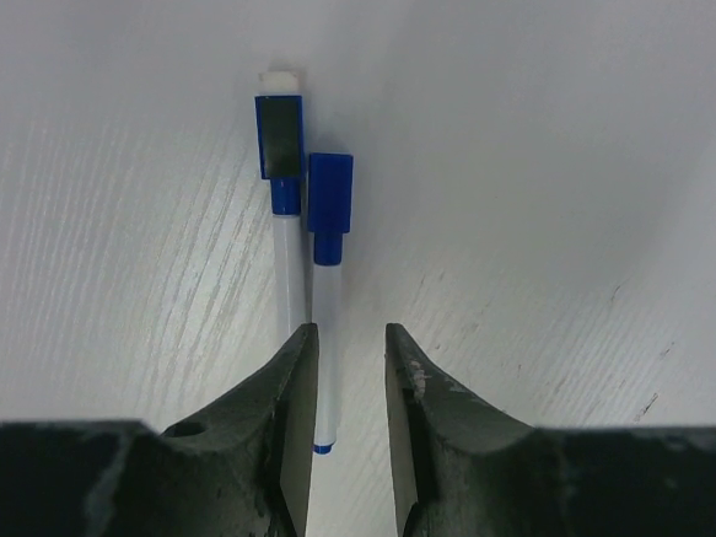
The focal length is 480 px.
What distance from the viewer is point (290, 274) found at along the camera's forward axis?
0.154 metres

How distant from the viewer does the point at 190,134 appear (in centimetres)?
14.4

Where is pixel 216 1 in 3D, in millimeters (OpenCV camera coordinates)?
(-40, -75, 134)

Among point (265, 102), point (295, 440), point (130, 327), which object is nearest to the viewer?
point (295, 440)

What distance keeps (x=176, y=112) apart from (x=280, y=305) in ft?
0.220

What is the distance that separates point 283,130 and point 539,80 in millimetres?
79

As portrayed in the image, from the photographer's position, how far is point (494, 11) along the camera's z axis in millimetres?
138

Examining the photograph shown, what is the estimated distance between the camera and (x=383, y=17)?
137mm

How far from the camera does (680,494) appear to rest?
31mm

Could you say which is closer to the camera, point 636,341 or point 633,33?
point 633,33

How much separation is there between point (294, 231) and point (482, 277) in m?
0.064

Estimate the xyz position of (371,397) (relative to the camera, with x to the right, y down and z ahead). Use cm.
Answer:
(0.5, 4.6, 17.2)

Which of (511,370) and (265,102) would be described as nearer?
(265,102)

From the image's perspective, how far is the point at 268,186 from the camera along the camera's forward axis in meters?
0.149

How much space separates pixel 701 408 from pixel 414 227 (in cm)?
13.4

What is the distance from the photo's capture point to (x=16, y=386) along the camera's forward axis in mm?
164

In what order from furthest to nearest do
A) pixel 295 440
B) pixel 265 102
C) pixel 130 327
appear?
pixel 130 327
pixel 265 102
pixel 295 440

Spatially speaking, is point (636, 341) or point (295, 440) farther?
point (636, 341)

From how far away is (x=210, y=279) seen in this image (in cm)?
15.7

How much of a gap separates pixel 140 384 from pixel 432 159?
0.411ft

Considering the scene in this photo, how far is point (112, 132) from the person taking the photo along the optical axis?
142 millimetres

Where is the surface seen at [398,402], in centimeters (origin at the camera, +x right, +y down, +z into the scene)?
(0.8, 2.7, 9.7)

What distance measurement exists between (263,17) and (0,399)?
0.156 metres
